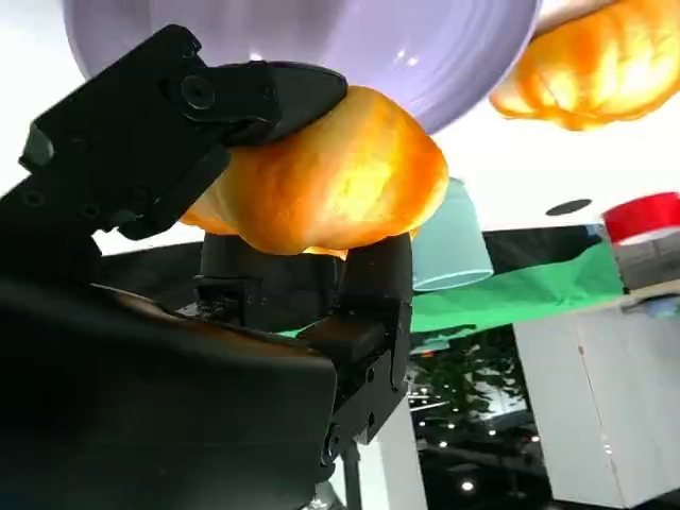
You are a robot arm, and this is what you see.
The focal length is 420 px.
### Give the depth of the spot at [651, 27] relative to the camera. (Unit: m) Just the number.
0.19

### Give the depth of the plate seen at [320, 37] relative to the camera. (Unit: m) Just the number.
0.20

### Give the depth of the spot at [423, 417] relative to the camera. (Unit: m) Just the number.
4.31

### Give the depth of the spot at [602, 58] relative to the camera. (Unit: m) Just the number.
0.20

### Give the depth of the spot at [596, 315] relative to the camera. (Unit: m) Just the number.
2.36

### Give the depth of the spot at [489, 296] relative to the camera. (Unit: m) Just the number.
0.85

